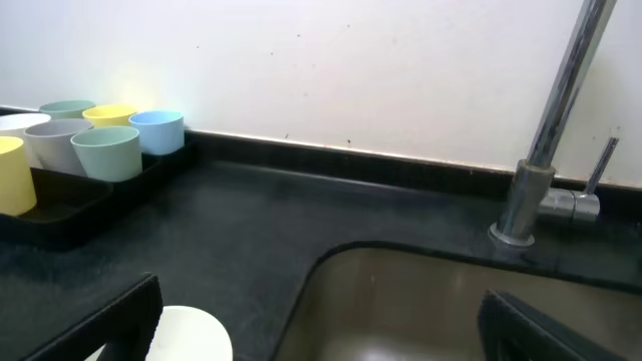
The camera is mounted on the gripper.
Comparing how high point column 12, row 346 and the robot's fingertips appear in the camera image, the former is lower.
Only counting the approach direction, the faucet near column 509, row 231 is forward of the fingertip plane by 24.1 cm.
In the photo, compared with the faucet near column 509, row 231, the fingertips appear lower.
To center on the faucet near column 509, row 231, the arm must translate right.
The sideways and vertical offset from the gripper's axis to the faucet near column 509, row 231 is 21.7 cm to the right and 15.6 cm down.
